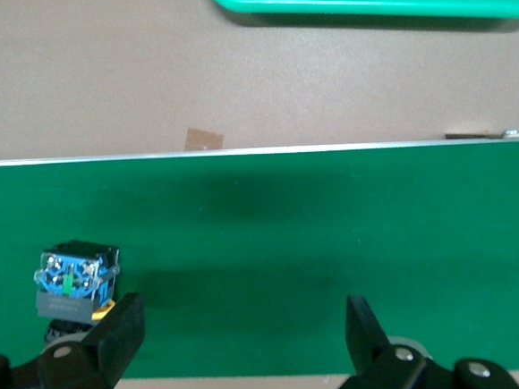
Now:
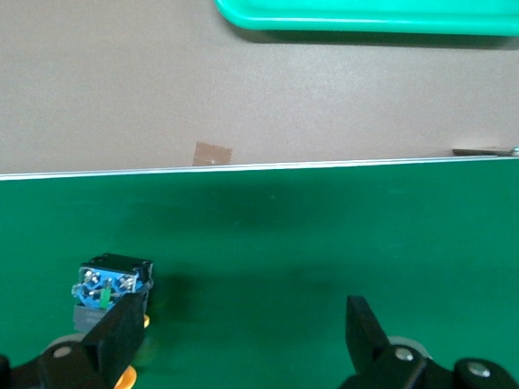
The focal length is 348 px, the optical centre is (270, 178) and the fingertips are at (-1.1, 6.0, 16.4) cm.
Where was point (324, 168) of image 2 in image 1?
[312, 152]
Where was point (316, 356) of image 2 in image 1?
[312, 349]
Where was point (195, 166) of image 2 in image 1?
[186, 152]
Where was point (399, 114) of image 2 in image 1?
[392, 99]
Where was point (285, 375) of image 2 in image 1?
[279, 366]
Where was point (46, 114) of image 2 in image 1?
[34, 101]
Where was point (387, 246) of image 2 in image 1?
[380, 233]
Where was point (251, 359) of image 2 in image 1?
[243, 349]
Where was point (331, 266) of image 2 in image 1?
[323, 256]
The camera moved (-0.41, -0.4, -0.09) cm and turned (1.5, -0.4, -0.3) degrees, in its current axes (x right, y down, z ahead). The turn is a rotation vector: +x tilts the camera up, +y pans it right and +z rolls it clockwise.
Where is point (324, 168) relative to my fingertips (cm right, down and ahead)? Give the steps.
Same point in image 1: (312, 152)
Lens distortion: small
With the camera's turn undone = (312, 152) rotated by (-1.5, 0.4, 0.3) degrees = (315, 161)
Parallax in x = 315 − 324 = -9 px, too small to triangulate
Depth by eye ≈ 20.5 cm
Right of the camera = (x − centre x) × depth / focal length = (324 − 270) × 20.5 / 348 = 3.2 cm
Down from the camera = (y − centre y) × depth / focal length = (168 − 178) × 20.5 / 348 = -0.6 cm
Offset = (right, down, depth) − fingertips = (3.2, -0.6, 20.5) − (-1.1, 6.0, 16.4) = (4.3, -6.6, 4.1) cm
If I closed now, would that point be between the fingertips? no
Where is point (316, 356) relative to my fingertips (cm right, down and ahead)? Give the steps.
Same point in image 1: (312, 349)
Lens distortion: small
With the camera's turn undone = (312, 349) rotated by (-1.5, 0.4, 0.3) degrees = (314, 361)
Parallax in y = 361 − 356 = 5 px, too small to triangulate
Depth by eye ≈ 21.7 cm
Right of the camera = (x − centre x) × depth / focal length = (316 − 270) × 21.7 / 348 = 2.9 cm
Down from the camera = (y − centre y) × depth / focal length = (356 − 178) × 21.7 / 348 = 11.1 cm
Offset = (right, down, depth) − fingertips = (2.9, 11.1, 21.7) − (-1.1, 6.0, 16.4) = (4.0, 5.1, 5.3) cm
If I closed now, would that point be between the fingertips? no
